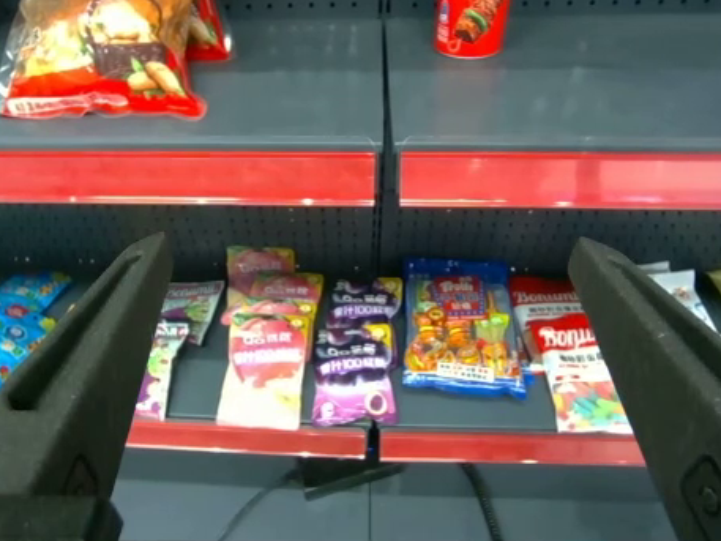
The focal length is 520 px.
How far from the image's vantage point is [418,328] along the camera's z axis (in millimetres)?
702

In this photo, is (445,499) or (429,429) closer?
(429,429)

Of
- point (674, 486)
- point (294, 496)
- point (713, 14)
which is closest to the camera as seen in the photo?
point (674, 486)

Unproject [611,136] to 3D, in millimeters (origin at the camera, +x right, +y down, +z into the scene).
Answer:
(176, -94, 373)

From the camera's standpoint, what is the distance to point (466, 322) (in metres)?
0.711

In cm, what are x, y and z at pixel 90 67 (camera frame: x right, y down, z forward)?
(-21.7, -16.4, 40.6)

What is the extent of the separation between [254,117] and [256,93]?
4.7cm

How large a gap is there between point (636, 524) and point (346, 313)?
64.0 cm

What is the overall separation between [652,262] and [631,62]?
0.422m

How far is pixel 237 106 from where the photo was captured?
425mm

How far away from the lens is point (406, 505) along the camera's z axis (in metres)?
0.913

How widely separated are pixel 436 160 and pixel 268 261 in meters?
0.460

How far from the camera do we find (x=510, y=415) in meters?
0.644

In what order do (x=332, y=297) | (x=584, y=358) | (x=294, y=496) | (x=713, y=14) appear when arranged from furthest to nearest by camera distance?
(x=294, y=496), (x=332, y=297), (x=584, y=358), (x=713, y=14)

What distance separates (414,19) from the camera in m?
0.570

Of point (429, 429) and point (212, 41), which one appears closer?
point (212, 41)

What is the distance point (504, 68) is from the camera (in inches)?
18.63

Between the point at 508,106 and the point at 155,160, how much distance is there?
27.6cm

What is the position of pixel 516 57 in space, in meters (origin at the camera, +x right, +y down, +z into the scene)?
(0.145, -0.198, 0.491)

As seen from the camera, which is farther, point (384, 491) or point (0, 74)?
point (384, 491)

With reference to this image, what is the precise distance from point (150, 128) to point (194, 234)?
418 mm

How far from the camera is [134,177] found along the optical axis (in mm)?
386

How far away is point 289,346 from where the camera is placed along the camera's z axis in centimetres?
68.6
